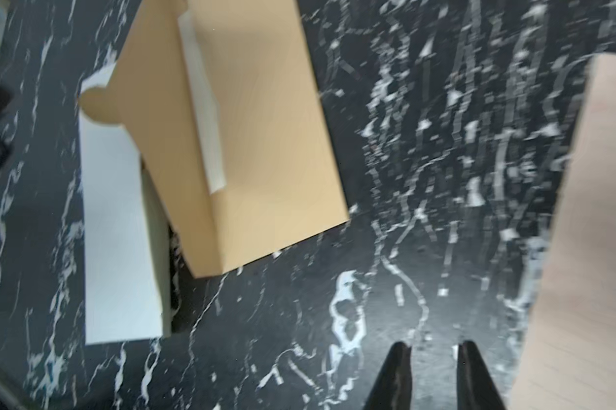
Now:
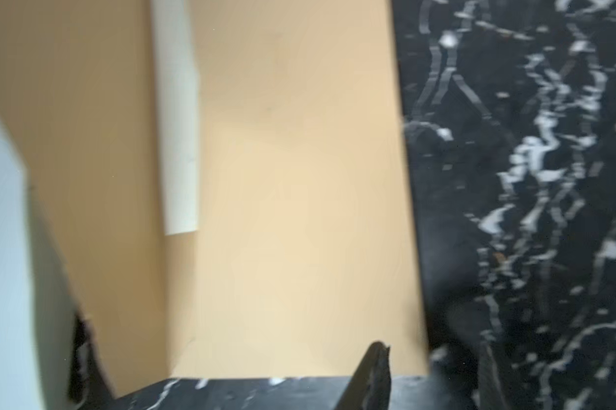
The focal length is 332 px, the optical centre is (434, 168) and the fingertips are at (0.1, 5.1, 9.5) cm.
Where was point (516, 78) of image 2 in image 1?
[368, 53]
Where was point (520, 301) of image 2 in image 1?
[387, 166]
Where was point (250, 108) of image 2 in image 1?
[244, 113]
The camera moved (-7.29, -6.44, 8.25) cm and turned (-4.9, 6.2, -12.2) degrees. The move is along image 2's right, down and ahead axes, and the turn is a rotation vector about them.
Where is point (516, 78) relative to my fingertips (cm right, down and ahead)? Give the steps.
In image 1: (368, 53)
Lens distortion: small
Without the rotation = (368, 53) rotated by (4.9, -6.2, 12.2) degrees = (358, 1)
Parallax in x = 358 - 516 = -158 px
Pixels from centre = 358 - 434 = -76 px
Depth = (focal length · move right - pixels from centre · move ahead) / parallax = (332 · (-7.29) - (-76) · 8.25) / (-158) = (-2420.28 - (-627)) / (-158) = -1793.28 / (-158) = 11.3 cm
Right of the camera ≈ 2.8 cm
Down from the camera ≈ -2.9 cm
Offset = (right, down, depth) - fingertips = (2.8, -2.9, 11.3) - (0.1, 5.1, 9.5) = (2.7, -8.0, 1.8) cm
Between the fingers? no
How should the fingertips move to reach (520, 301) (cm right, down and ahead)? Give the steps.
In image 1: (387, 166)
Lens distortion: small
Without the rotation = (387, 166) rotated by (4.9, -6.2, 12.2) degrees = (354, 123)
Parallax in y = 123 - 301 = -178 px
Pixels from centre = 123 - 168 = -45 px
Depth = (focal length · move down - pixels from centre · move ahead) / parallax = (332 · (-6.44) - (-45) · 8.25) / (-178) = (-2138.08 - (-371.25)) / (-178) = -1766.83 / (-178) = 9.9 cm
Right of the camera ≈ 2.6 cm
Down from the camera ≈ 3.7 cm
Offset = (right, down, depth) - fingertips = (2.6, 3.7, 9.9) - (0.1, 5.1, 9.5) = (2.5, -1.4, 0.4) cm
Between the fingers? maybe
